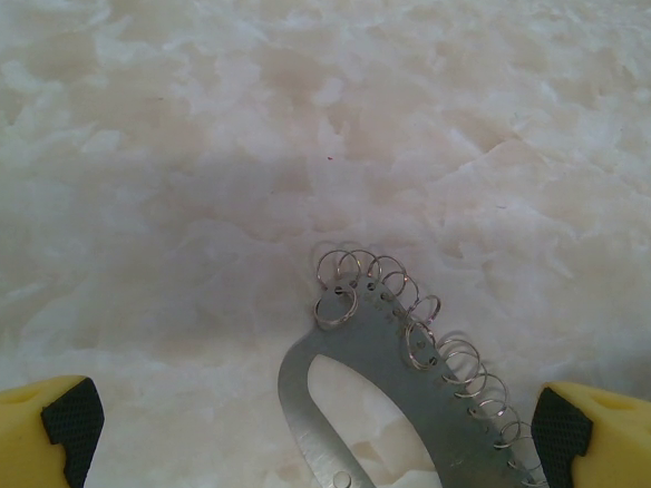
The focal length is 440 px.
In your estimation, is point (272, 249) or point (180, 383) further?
point (272, 249)

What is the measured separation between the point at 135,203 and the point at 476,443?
0.694 ft

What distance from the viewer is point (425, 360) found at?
0.746 ft

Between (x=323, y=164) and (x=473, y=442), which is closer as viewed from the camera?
(x=473, y=442)

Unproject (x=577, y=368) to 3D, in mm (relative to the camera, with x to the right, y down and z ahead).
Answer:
(139, 68, 244)

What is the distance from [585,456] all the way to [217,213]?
0.631ft

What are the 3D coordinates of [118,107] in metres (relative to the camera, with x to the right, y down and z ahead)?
(-0.116, -0.076, 0.240)

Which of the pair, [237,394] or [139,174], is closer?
[237,394]

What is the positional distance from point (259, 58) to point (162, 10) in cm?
6.8

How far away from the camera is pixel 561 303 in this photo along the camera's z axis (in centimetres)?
25.5

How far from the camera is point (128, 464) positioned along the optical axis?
7.35 inches

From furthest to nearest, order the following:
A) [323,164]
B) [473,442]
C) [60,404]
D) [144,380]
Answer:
[323,164] > [473,442] > [144,380] > [60,404]

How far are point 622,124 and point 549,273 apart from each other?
5.45 inches

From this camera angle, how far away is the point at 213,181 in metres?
0.237

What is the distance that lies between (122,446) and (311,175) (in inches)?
6.43

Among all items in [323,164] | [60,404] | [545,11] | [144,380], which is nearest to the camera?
[60,404]

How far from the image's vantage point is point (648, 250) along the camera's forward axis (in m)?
0.280

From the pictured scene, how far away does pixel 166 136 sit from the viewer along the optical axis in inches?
9.44

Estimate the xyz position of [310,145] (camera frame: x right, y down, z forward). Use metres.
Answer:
(-0.009, -0.058, 0.256)

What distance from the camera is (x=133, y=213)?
223 millimetres

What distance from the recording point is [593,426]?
0.252ft

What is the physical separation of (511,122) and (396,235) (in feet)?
0.398

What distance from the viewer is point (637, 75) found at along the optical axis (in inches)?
13.05
